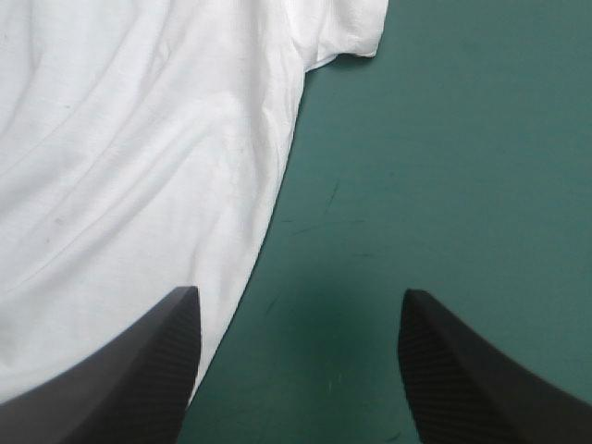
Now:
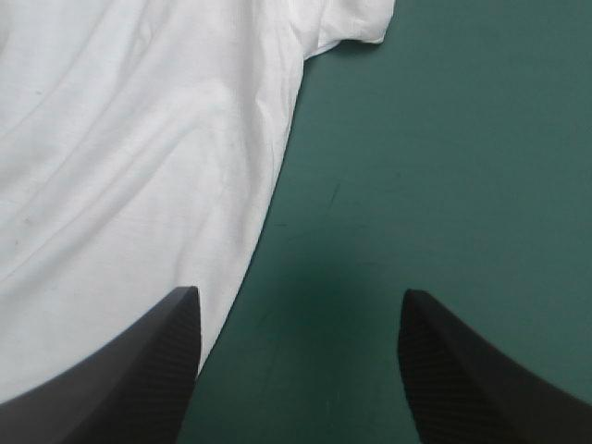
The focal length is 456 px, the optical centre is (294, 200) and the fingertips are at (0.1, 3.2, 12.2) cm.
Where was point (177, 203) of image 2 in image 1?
[192, 203]
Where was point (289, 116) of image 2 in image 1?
[292, 122]
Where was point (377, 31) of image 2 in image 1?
[370, 46]
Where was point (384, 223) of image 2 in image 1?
[381, 219]
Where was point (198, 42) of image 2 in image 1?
[210, 58]
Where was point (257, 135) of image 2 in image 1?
[264, 139]
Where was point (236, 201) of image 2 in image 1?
[245, 199]
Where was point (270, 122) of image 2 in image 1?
[275, 128]
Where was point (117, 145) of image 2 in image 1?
[138, 152]
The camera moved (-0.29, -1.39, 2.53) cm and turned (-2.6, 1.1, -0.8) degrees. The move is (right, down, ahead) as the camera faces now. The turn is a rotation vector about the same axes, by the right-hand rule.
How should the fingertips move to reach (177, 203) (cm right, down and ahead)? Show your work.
Match in image 1: (192, 203)
Lens distortion: small
Without the rotation = (192, 203) rotated by (2.6, -1.1, 0.8) degrees = (183, 181)
Parallax in y = 181 − 203 = -22 px
Pixels from centre = 181 − 200 = -19 px
Depth = (focal length × move down − pixels from centre × move ahead) / parallax = (456 × (-1.39) − (-19) × 2.53) / (-22) = (-633.84 − (-48.07)) / (-22) = -585.77 / (-22) = 26.6 cm
Right of the camera = (x − centre x) × depth / focal length = (177 − 294) × 26.6 / 456 = -6.8 cm
Down from the camera = (y − centre y) × depth / focal length = (203 − 200) × 26.6 / 456 = 0.2 cm
From the fingertips = (right, down, depth) − fingertips = (-6.8, 0.2, 26.6) − (0.1, 3.2, 12.2) = (-6.9, -3.0, 14.4) cm
If I closed now, would that point be between the fingertips? no
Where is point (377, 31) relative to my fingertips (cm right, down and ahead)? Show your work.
Match in image 1: (370, 46)
Lens distortion: small, but the parallax is too slight for a reliable depth
Depth by eye ≈ 26.1 cm
Right of the camera = (x − centre x) × depth / focal length = (377 − 294) × 26.1 / 456 = 4.8 cm
Down from the camera = (y − centre y) × depth / focal length = (31 − 200) × 26.1 / 456 = -9.7 cm
From the fingertips = (right, down, depth) − fingertips = (4.8, -9.7, 26.1) − (0.1, 3.2, 12.2) = (4.7, -12.9, 13.9) cm
If I closed now, would that point be between the fingertips? no
